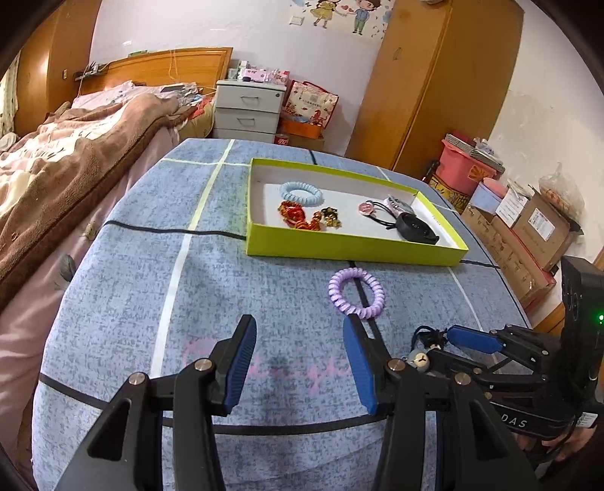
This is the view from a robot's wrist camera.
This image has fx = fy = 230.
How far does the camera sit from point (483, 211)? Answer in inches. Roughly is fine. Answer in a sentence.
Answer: The z-distance from the camera to point (483, 211) is 27 in.
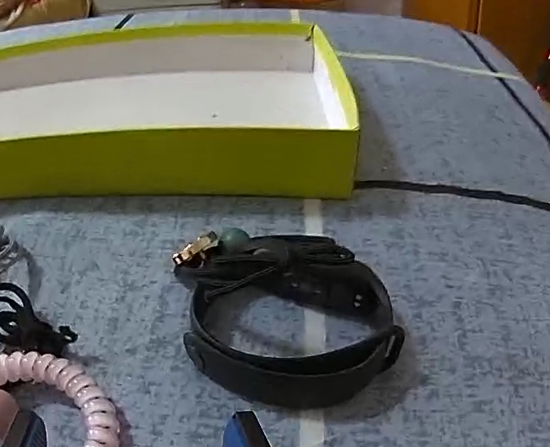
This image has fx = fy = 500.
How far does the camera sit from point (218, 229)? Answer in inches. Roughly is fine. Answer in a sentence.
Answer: The z-distance from the camera to point (218, 229) is 8 in.
